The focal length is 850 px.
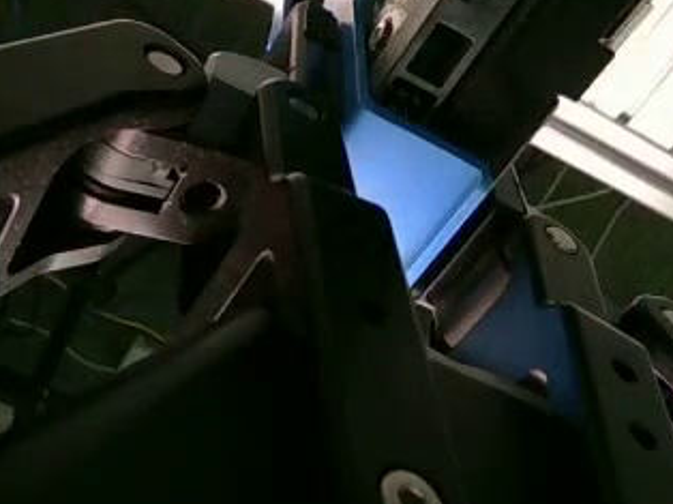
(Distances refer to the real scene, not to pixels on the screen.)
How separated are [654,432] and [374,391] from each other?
0.036 meters

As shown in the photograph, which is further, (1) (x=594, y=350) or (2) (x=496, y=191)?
(2) (x=496, y=191)

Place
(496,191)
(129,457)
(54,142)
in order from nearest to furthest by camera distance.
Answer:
1. (129,457)
2. (54,142)
3. (496,191)

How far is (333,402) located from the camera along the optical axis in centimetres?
7.4

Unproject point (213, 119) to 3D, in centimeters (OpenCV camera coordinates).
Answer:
(-1.7, -1.8, 11.4)

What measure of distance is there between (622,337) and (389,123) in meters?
0.046

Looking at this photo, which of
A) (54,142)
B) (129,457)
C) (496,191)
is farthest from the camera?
(496,191)

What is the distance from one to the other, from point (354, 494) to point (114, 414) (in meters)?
0.020

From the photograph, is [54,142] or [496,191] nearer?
[54,142]

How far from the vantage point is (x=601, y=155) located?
499 millimetres

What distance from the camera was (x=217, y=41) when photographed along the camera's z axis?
4.376 feet

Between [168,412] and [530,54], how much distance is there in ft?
0.269

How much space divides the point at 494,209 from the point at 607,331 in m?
0.035

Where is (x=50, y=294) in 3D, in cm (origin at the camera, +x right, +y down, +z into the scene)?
(-53.3, 7.9, 157.7)

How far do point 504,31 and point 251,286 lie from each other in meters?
0.059

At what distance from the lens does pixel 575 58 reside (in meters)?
0.127

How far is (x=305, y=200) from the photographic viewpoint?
3.72 inches

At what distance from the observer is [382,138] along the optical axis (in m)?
0.131

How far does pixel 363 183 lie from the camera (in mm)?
137

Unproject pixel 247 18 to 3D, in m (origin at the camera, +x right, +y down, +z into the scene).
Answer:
(-0.141, -0.370, 1.311)

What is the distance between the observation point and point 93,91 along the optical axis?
0.316 feet

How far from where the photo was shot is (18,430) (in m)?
0.066

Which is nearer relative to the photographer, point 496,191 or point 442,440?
point 442,440
